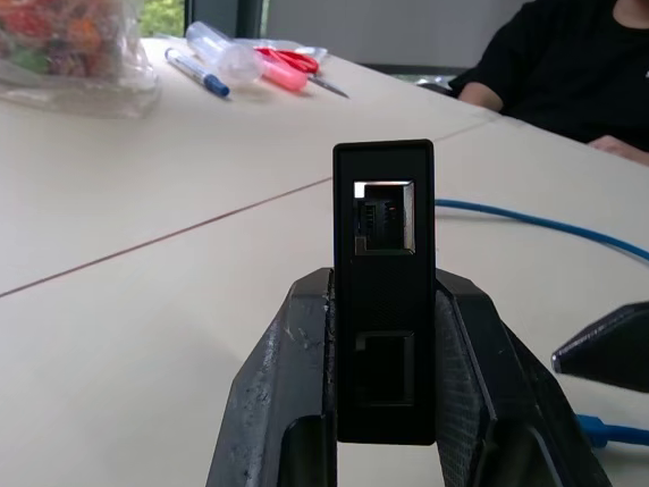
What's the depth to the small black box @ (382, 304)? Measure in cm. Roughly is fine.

That's 8 cm.

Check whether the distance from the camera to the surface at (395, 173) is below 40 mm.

No

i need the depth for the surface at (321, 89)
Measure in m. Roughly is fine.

Roughly 0.54 m.

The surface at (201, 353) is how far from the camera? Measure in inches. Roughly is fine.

I'd say 6 in.

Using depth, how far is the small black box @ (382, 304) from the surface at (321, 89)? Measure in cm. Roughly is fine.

I'd say 50 cm.

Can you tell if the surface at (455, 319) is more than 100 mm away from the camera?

No

